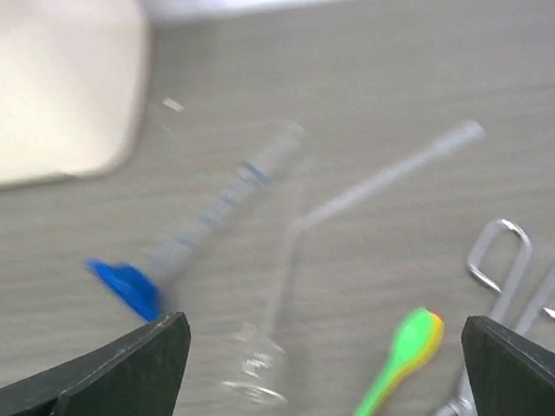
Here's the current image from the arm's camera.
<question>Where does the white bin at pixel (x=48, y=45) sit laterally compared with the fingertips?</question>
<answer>left by 0.161 m</answer>
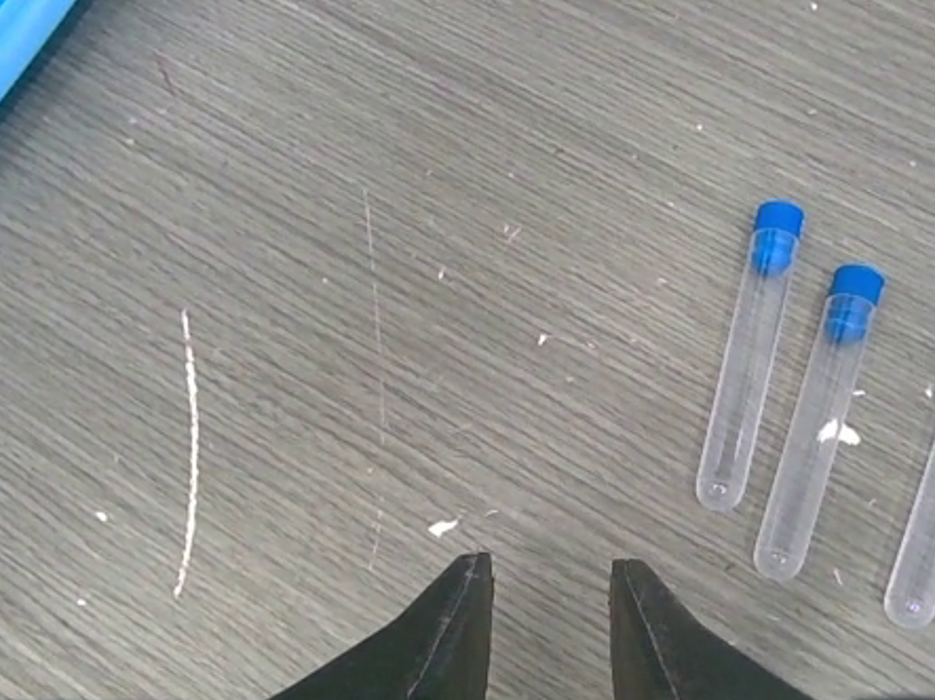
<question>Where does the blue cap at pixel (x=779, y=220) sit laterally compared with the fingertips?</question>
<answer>right by 0.060 m</answer>
